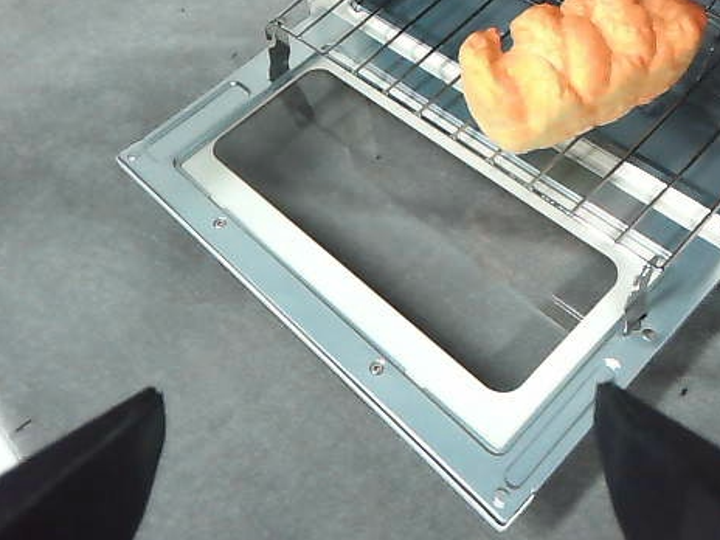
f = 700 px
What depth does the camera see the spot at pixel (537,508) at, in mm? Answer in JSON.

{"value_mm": 317}

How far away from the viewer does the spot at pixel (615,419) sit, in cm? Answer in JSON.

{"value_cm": 11.1}

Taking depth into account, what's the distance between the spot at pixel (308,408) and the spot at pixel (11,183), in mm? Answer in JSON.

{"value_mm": 261}

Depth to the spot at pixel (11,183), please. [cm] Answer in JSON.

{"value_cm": 46.4}

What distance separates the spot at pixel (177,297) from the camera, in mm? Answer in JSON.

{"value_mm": 402}

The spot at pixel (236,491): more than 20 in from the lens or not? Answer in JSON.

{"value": false}

